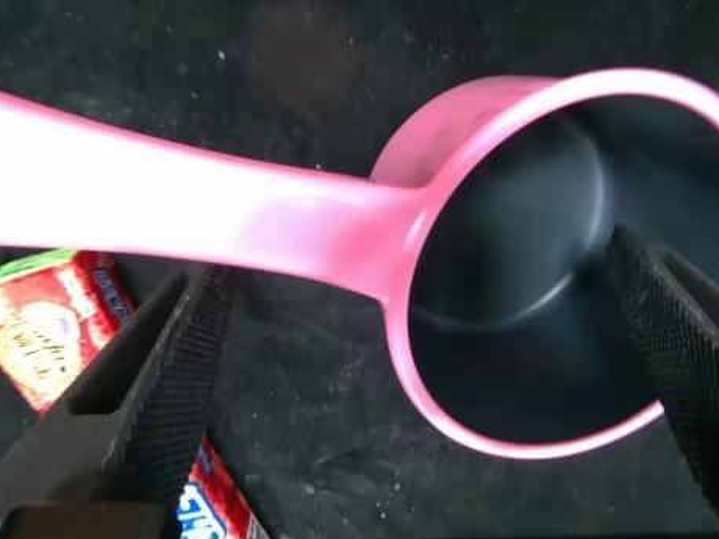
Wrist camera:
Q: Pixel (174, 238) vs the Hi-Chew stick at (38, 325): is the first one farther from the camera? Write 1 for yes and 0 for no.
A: 0
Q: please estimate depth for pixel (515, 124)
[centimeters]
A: 8.8cm
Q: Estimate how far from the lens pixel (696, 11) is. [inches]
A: 5.6in
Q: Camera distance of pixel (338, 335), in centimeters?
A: 15.8cm
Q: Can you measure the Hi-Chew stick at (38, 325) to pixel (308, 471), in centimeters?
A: 9.8cm
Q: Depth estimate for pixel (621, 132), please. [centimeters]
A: 13.1cm
